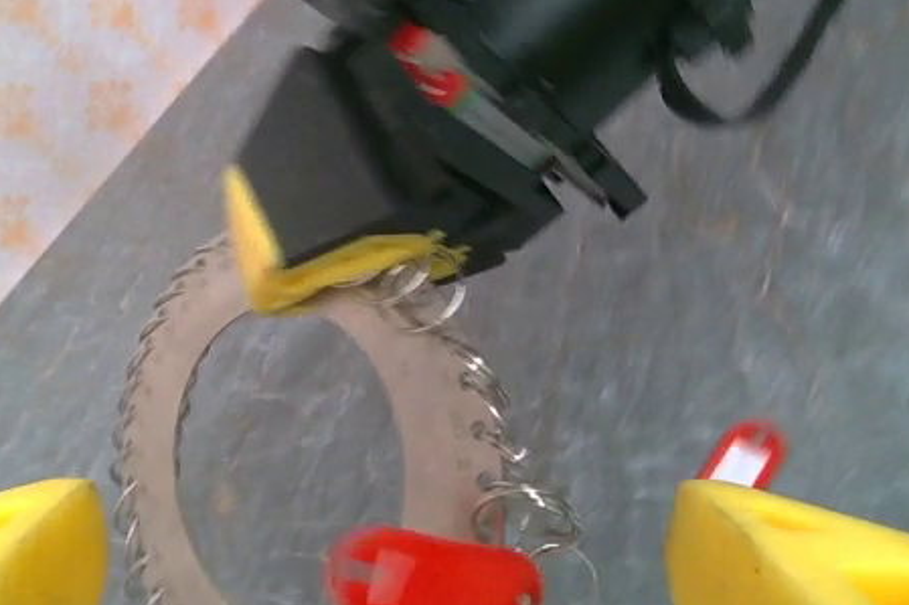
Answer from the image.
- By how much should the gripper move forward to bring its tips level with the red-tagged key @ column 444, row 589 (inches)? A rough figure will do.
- Still 2 inches.
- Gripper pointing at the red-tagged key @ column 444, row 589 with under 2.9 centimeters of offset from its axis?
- Nope.
